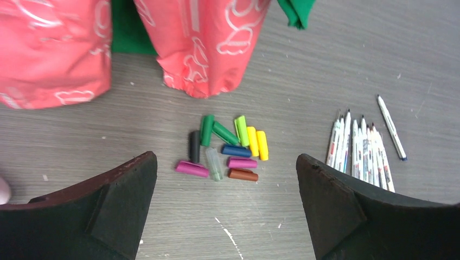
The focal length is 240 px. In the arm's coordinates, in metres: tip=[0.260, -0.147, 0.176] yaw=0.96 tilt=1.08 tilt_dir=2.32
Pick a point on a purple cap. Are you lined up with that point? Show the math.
Purple cap: at (189, 168)
Spot straight below the gripper: (183, 165)
Error right in the image ≈ 0.008 m
Error up in the image ≈ -0.003 m
Image right, in the arm's axes = (cos(yaw), sin(yaw)) = (cos(0.96), sin(0.96)) = (0.574, 0.819)
Image up, in the arm's axes = (-sin(yaw), cos(yaw)) = (-0.819, 0.574)
Move = error right × image right + error up × image up = 0.008 × (0.574, 0.819) + (-0.003) × (-0.819, 0.574) = (0.007, 0.005) m
New position = tip + move = (0.260, -0.147) + (0.007, 0.005) = (0.267, -0.142) m
Distance to move = √(0.007² + 0.005²) = 0.009 m
Lined up (within 0.02 m)? 0.009 < 0.02, so yes
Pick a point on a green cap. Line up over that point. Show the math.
Green cap: at (221, 131)
Spot straight below the gripper: (183, 165)
Error right in the image ≈ 0.048 m
Error up in the image ≈ 0.045 m
Image right, in the arm's axes = (cos(yaw), sin(yaw)) = (cos(0.96), sin(0.96)) = (0.574, 0.819)
Image up, in the arm's axes = (-sin(yaw), cos(yaw)) = (-0.819, 0.574)
Move = error right × image right + error up × image up = 0.048 × (0.574, 0.819) + 0.045 × (-0.819, 0.574) = (-0.009, 0.065) m
New position = tip + move = (0.260, -0.147) + (-0.009, 0.065) = (0.251, -0.082) m
Distance to move = √((-0.009)² + 0.065²) = 0.066 m
Lined up before moving (within 0.02 m)? 0.066 ≥ 0.02, so no
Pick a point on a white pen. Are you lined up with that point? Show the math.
White pen: at (385, 113)
Spot straight below the gripper: (183, 165)
Error right in the image ≈ 0.363 m
Error up in the image ≈ 0.098 m
Image right, in the arm's axes = (cos(yaw), sin(yaw)) = (cos(0.96), sin(0.96)) = (0.574, 0.819)
Image up, in the arm's axes = (-sin(yaw), cos(yaw)) = (-0.819, 0.574)
Move = error right × image right + error up × image up = 0.363 × (0.574, 0.819) + 0.098 × (-0.819, 0.574) = (0.128, 0.354) m
New position = tip + move = (0.260, -0.147) + (0.128, 0.354) = (0.388, 0.207) m
Distance to move = √(0.128² + 0.354²) = 0.376 m
Lined up (within 0.02 m)? 0.376 ≥ 0.02, so no
